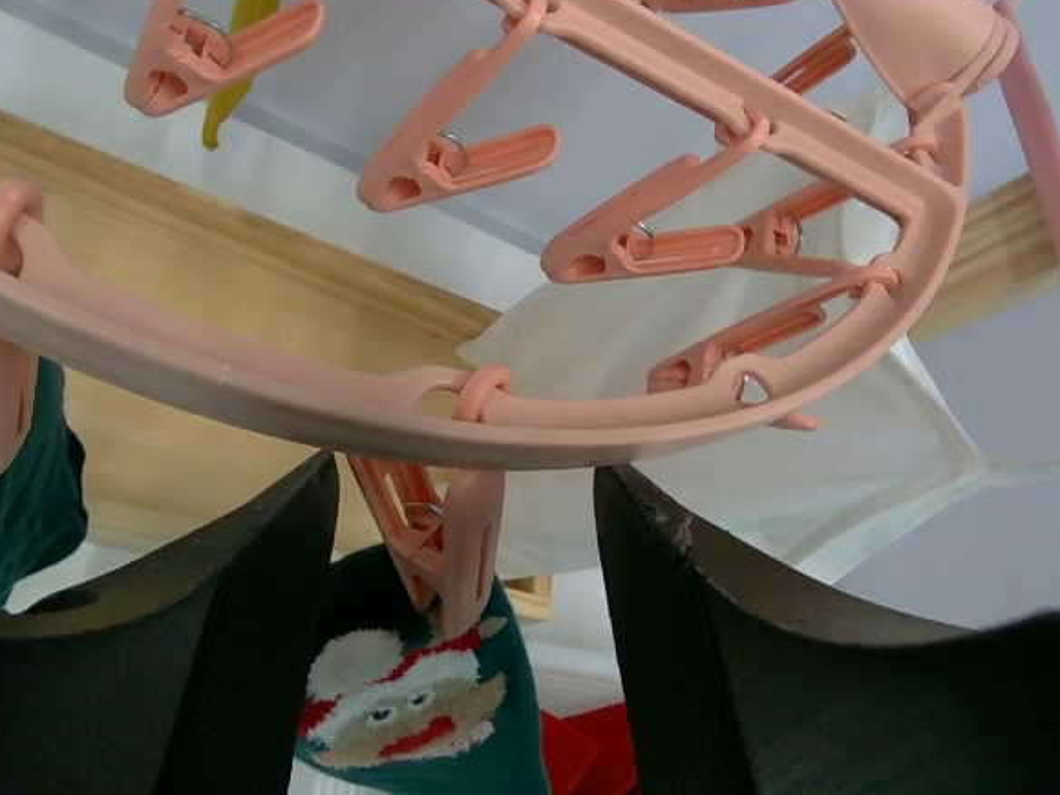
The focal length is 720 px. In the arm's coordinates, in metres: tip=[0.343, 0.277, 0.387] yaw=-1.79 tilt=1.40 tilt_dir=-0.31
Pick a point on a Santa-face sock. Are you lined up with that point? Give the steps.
Santa-face sock: at (413, 711)
Spot straight below the gripper: (170, 649)
Error right in the image ~ 0.024 m
Error up in the image ~ -0.045 m
Image right, in the arm's axes = (cos(yaw), sin(yaw)) = (cos(-1.79), sin(-1.79)) = (-0.217, -0.976)
Image up, in the arm's axes = (-sin(yaw), cos(yaw)) = (0.976, -0.217)
Move = error right * image right + error up * image up = 0.024 * (-0.217, -0.976) + (-0.045) * (0.976, -0.217) = (-0.049, -0.014) m
New position = tip + move = (0.343, 0.277) + (-0.049, -0.014) = (0.294, 0.263) m
Length of the move = sqrt((-0.049)**2 + (-0.014)**2) = 0.051 m
Lined up (within 0.02 m)? 0.051 >= 0.02, so no
